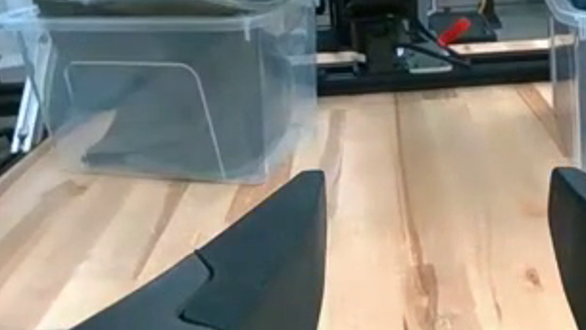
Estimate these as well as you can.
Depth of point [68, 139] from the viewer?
about 61.7 cm

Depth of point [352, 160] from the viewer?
about 57.8 cm

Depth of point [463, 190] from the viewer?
about 49.9 cm

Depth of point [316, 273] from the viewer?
about 9.6 cm

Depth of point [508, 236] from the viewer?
about 43.2 cm

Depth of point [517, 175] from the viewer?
about 50.9 cm

